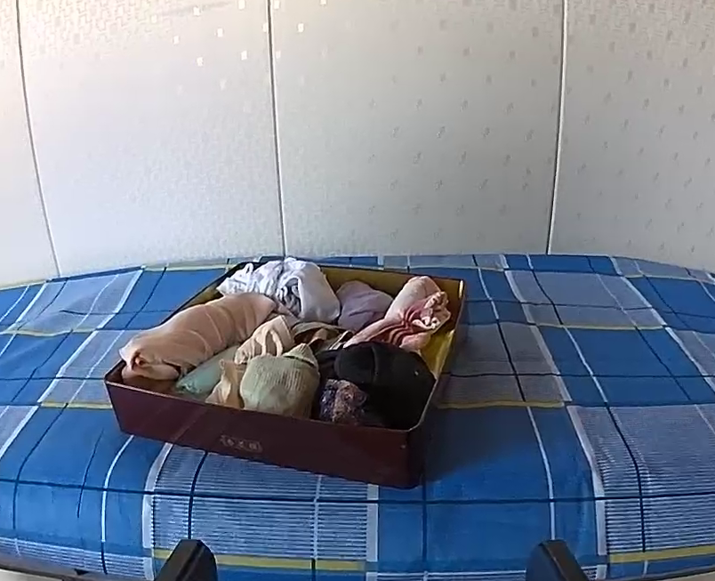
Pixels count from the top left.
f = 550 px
Is the dark red box at (285,441) more remote from the camera than the spot at (155,13)? Return a boolean.
false
Say the depth of the spot at (54,70). Roughly is fine.
approximately 0.72 m
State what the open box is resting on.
The open box is on a blue checked cloth.
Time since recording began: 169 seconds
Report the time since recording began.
169 seconds
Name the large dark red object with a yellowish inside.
It is an open box holding rolled and bundled cloth items.
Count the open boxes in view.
One open box.
what is distance of the blue checked cloth at (648,419) to the camera
Roughly is fine.
approximately 0.45 m
